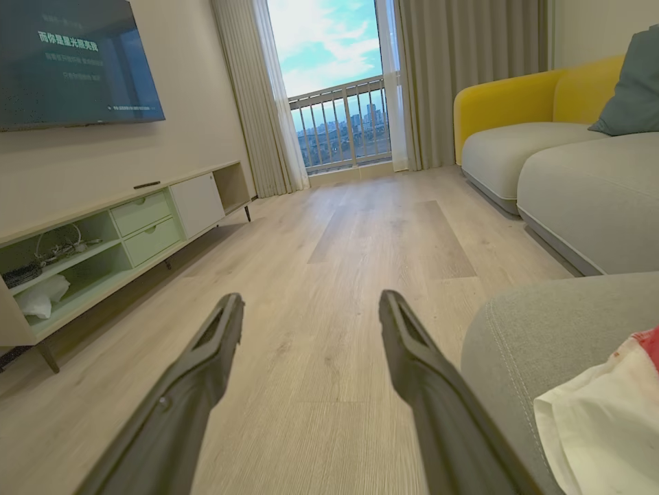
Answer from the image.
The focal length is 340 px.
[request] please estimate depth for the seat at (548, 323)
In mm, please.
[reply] The camera is 390 mm from the seat at (548, 323).
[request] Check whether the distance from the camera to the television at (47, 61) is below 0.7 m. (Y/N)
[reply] N
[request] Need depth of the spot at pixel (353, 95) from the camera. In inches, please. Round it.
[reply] Estimated at 143 in.
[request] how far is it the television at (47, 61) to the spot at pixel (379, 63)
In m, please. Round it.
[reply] roughly 2.94 m
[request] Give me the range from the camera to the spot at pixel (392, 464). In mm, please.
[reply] About 644 mm from the camera.
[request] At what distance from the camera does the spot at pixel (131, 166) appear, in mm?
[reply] 1983 mm.
